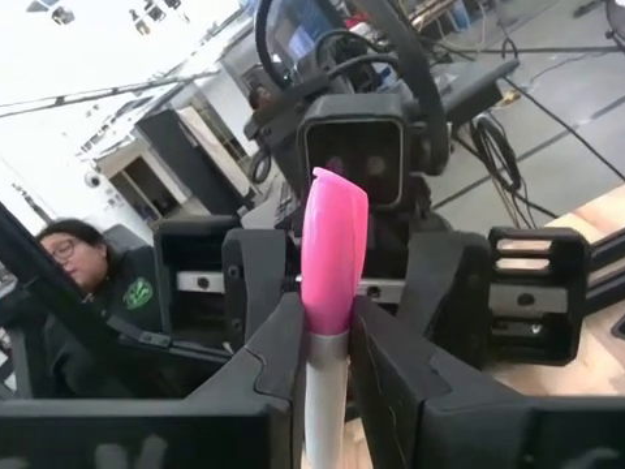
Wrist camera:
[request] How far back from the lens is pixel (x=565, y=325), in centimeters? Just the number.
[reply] 18
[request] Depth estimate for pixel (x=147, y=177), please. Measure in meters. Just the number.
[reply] 3.95
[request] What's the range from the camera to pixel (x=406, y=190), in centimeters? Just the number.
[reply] 18
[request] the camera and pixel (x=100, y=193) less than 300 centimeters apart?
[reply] nope
